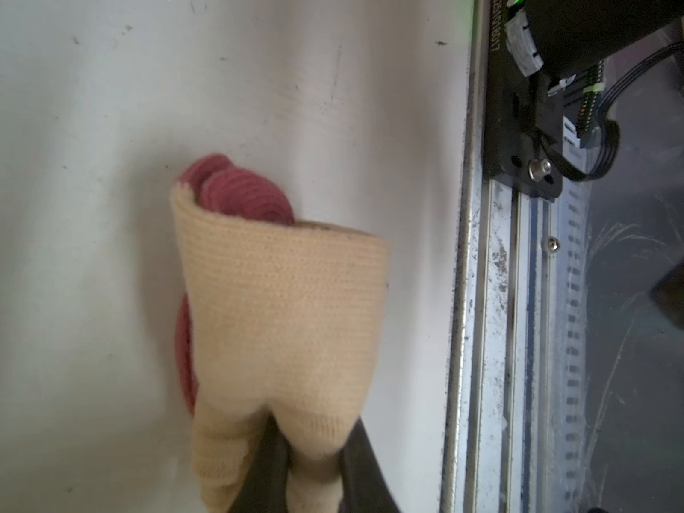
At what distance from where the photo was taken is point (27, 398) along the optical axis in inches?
3.03

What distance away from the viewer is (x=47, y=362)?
8.0 centimetres

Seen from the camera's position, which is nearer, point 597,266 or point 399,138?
point 399,138

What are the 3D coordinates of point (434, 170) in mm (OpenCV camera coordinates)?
(52, -46, 171)

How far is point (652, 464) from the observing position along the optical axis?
0.879ft

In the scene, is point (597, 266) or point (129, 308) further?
point (597, 266)

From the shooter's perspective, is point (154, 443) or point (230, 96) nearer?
point (154, 443)

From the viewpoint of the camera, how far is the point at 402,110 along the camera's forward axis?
162 mm

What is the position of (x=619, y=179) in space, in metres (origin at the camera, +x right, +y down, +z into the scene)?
(0.245, -0.064, 0.280)

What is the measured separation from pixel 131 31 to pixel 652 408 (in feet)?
1.436

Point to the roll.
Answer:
[243, 196]

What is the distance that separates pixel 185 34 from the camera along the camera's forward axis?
106mm

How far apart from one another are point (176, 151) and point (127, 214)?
2.8cm

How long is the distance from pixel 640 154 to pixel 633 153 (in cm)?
1.4

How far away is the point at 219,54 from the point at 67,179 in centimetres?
7.2

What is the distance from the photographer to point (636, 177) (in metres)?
0.300

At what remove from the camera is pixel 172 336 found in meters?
0.097

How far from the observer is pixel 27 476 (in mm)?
76
